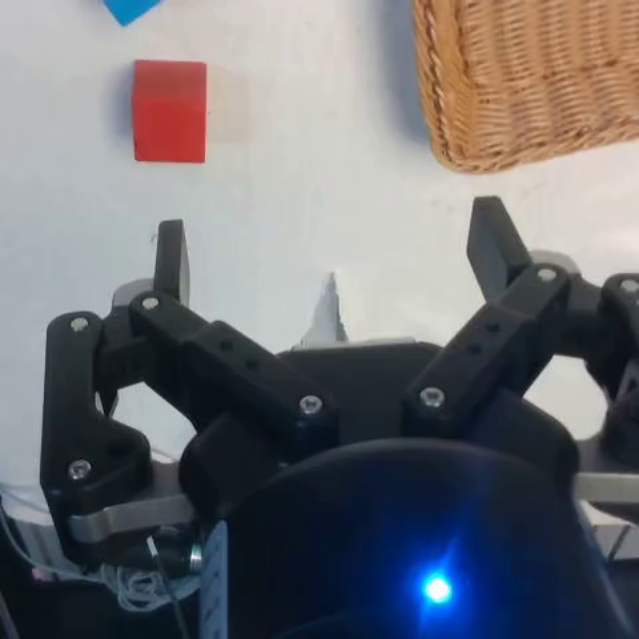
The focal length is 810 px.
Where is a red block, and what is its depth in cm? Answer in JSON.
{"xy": [171, 108], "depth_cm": 52.9}
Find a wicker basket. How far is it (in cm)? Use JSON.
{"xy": [513, 80], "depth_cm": 55.5}
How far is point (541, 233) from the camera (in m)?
0.667
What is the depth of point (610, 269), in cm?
69.4
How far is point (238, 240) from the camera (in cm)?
67.0
